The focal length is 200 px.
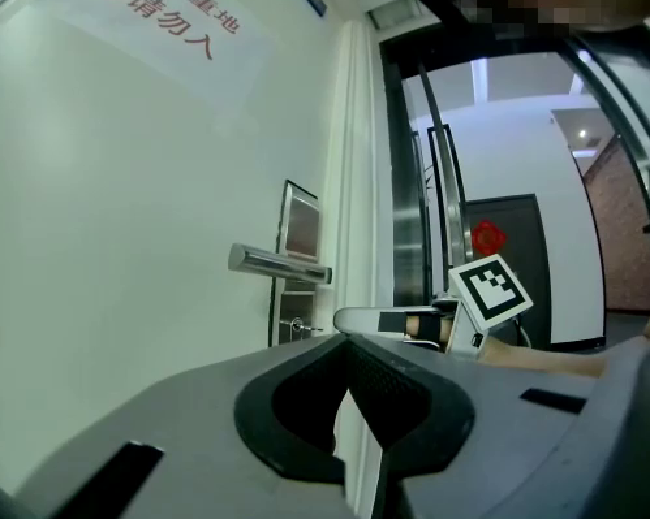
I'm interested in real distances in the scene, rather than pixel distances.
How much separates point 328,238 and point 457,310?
21.4 centimetres

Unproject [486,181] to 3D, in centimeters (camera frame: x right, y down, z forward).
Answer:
(314.4, -148.7, 292.3)

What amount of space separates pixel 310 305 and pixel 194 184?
21.0 cm

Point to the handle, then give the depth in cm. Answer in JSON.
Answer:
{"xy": [282, 262], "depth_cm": 17.2}

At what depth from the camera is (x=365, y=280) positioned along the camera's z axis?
1.137ft

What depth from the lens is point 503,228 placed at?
9.727 ft

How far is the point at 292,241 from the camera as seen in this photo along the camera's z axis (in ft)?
0.87

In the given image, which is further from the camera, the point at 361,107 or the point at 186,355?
the point at 361,107

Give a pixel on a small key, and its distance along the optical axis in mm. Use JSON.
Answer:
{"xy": [300, 328], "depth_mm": 265}

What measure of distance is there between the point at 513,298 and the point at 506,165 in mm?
4499

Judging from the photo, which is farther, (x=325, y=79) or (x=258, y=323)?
(x=325, y=79)

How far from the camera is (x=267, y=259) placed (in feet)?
0.52

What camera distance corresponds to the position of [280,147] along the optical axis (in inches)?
10.03

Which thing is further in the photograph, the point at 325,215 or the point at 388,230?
the point at 388,230

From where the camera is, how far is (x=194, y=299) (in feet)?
0.56

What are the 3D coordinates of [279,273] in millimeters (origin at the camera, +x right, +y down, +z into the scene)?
(-41, 13, 174)

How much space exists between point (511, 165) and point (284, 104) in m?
4.55

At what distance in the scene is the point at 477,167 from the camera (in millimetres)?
2978

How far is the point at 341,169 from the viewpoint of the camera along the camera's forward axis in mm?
332
